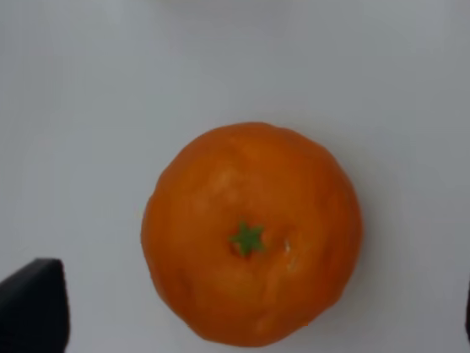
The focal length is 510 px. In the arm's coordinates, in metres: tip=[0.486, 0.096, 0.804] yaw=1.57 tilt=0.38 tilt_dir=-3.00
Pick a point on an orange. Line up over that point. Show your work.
Orange: at (252, 228)
Spot straight below the gripper: (274, 259)
Error right in the image ≈ -0.006 m
Error up in the image ≈ 0.008 m
Image right, in the arm's axes = (cos(yaw), sin(yaw)) = (cos(1.57), sin(1.57)) = (0.001, 1.000)
Image up, in the arm's axes = (-sin(yaw), cos(yaw)) = (-1.000, 0.001)
Move = error right · image right + error up · image up = -0.006 · (0.001, 1.000) + 0.008 · (-1.000, 0.001) = (-0.008, -0.006) m
Target = tip + move = (0.486, 0.096) + (-0.008, -0.006) = (0.478, 0.090) m
Distance to move = √((-0.008)² + (-0.006)²) = 0.010 m
Lined up before the move (within 0.02 m)? 0.010 < 0.02, so yes
